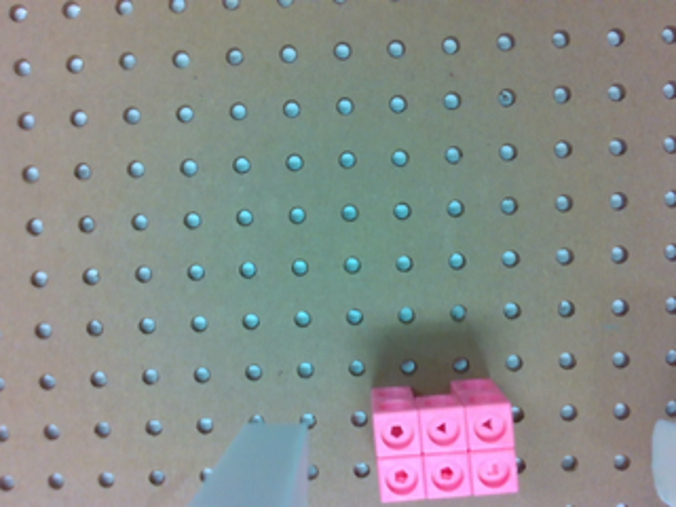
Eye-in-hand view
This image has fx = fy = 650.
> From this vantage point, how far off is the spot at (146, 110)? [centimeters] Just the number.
30.9
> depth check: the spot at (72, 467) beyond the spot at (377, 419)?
Yes
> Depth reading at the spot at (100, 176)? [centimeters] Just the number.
31.1
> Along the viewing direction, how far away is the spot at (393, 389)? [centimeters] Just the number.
31.2
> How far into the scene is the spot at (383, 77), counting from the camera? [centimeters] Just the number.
30.5
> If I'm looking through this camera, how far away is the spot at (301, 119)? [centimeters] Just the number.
30.7
